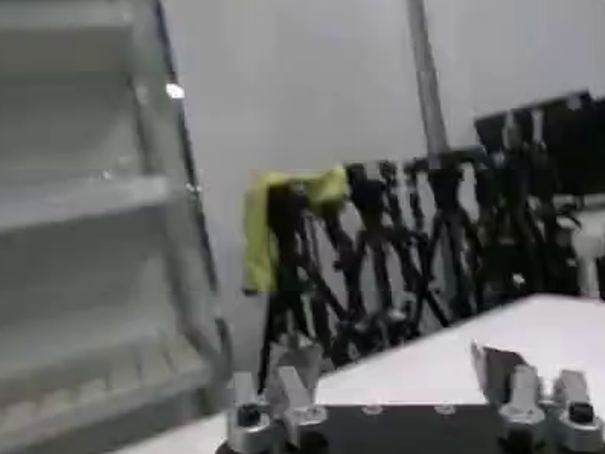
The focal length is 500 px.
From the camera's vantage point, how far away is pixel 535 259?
1.445 meters

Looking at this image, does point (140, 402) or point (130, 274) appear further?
point (130, 274)

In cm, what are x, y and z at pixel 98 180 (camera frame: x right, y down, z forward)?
(-49.8, -11.4, 132.0)

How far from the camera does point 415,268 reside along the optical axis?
1448 millimetres

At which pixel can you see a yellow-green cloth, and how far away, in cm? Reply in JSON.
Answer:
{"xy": [259, 236], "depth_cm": 122.0}

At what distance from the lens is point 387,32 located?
6.150 feet

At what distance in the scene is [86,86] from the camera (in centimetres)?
132.1

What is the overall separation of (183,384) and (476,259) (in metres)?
0.905

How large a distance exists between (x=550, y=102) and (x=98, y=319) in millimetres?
1564

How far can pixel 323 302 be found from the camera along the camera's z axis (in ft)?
3.674

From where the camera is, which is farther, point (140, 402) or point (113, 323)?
point (113, 323)

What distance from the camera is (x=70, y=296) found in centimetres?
126.1

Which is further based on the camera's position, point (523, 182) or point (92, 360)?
point (523, 182)

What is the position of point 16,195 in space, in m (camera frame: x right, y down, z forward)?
(-0.653, -0.071, 1.252)

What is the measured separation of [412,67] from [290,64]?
50.3cm

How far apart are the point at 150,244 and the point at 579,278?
1212mm

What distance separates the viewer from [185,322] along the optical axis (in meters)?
1.330

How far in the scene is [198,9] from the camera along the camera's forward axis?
161.0cm
